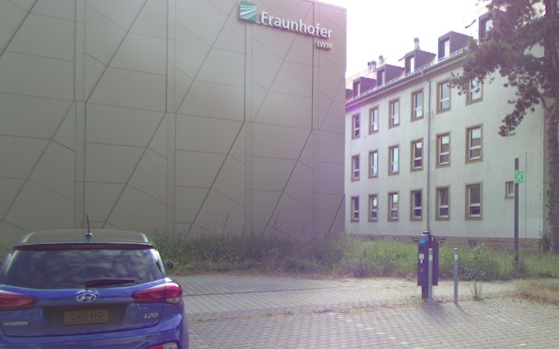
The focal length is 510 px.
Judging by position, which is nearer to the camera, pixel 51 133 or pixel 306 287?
pixel 306 287

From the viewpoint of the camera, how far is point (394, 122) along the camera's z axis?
38154mm

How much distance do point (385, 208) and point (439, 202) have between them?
252 inches

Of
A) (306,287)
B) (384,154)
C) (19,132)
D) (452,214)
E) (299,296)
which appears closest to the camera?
(299,296)

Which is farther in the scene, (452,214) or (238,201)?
(452,214)

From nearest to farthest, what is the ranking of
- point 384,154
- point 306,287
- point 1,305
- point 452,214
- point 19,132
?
point 1,305
point 306,287
point 19,132
point 452,214
point 384,154

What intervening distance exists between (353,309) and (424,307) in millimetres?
1358

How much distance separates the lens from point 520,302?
952 centimetres

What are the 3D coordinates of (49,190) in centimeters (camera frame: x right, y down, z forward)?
(-697, 53, 1696)

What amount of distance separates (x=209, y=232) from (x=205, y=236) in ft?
0.95

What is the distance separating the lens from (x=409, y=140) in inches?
1427

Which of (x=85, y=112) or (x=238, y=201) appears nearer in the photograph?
(x=85, y=112)

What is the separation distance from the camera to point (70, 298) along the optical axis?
4.28 m

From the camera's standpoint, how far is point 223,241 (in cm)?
1556

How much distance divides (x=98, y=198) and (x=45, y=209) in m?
1.51

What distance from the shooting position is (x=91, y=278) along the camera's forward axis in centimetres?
438

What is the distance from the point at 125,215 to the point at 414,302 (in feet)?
36.9

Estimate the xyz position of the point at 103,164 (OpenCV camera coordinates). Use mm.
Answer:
(-5574, -269, 17603)

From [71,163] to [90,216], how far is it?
168 cm

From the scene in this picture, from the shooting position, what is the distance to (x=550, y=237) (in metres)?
21.3

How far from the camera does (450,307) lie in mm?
9035

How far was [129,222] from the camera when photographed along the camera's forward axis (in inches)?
695

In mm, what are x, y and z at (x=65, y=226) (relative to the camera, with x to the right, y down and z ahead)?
(-6576, 1623, 16985)
